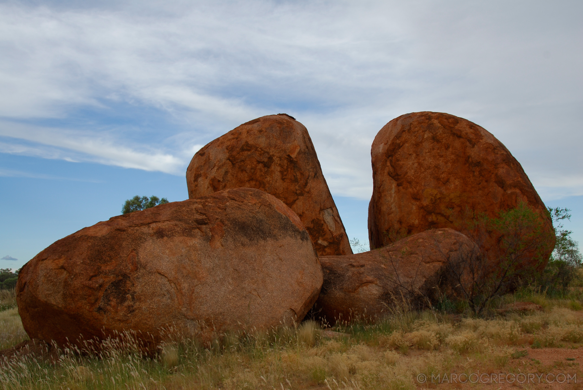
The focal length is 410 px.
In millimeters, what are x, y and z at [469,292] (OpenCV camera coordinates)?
(3321, 1826, 7590)

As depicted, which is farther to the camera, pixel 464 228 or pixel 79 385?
pixel 464 228

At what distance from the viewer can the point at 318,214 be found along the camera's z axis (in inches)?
369

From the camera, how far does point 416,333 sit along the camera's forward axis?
541 centimetres

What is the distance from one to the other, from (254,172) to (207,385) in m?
5.47

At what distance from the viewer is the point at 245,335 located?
5387 mm

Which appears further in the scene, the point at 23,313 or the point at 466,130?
the point at 466,130

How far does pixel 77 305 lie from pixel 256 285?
2.22 meters

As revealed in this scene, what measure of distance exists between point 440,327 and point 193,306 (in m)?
3.42

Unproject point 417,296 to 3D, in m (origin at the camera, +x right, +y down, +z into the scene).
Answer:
(2.25, 1.81, 7.25)

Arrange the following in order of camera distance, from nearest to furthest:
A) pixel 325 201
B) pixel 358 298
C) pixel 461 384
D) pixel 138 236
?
1. pixel 461 384
2. pixel 138 236
3. pixel 358 298
4. pixel 325 201

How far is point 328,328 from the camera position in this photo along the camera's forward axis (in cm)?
688

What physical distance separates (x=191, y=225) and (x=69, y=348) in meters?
2.14

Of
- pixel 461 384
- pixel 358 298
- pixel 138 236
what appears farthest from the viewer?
pixel 358 298

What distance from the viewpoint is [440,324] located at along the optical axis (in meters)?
6.01

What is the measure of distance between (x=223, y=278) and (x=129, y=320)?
1227 mm

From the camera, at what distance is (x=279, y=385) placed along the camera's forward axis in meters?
4.04

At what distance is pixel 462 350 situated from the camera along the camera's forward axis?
5.00 metres

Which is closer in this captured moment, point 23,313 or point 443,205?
point 23,313

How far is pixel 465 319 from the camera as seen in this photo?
6215 millimetres

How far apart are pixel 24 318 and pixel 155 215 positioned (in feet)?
6.97

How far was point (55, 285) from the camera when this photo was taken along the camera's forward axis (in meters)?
4.79

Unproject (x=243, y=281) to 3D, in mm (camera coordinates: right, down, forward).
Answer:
(-664, 1184, 5586)
